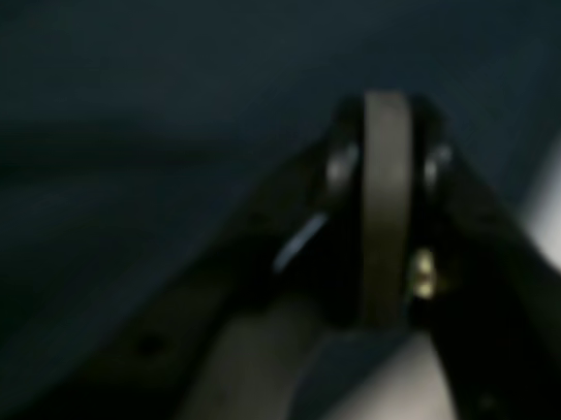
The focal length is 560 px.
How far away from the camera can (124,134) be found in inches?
8.51

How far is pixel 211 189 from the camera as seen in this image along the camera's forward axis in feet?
0.70

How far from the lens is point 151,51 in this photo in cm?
21.9

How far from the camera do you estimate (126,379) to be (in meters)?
0.06

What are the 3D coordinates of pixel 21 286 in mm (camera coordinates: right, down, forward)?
(-87, 26, 214)

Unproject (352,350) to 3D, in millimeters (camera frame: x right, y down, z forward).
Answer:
(27, 50, 205)

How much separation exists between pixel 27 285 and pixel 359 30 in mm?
152

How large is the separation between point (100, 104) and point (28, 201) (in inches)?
1.66

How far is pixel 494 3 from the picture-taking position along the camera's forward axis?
0.708 feet

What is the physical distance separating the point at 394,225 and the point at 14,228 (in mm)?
165

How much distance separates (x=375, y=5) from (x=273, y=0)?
0.04 metres

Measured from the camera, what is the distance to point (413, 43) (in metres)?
0.21

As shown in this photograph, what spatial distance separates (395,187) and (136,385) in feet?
0.17

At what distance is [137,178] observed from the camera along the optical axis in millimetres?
215

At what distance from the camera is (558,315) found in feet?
0.20

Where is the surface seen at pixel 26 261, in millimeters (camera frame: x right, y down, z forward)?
(-86, 17, 215)

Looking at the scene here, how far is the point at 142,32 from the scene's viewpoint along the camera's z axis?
0.721ft

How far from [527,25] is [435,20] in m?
0.04
